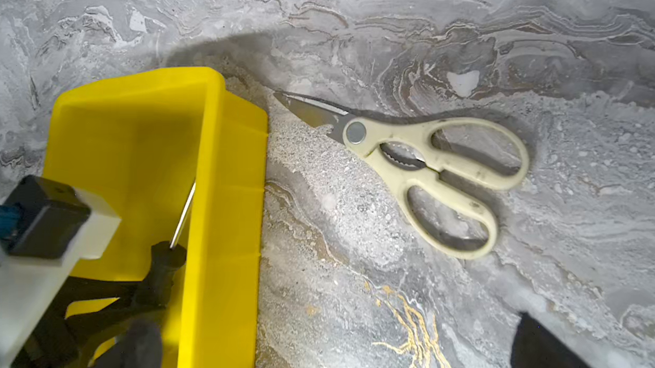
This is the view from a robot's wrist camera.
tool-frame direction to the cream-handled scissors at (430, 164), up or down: Down.
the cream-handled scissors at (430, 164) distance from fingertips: 15.7 centimeters.
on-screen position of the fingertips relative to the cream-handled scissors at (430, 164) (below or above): Below.
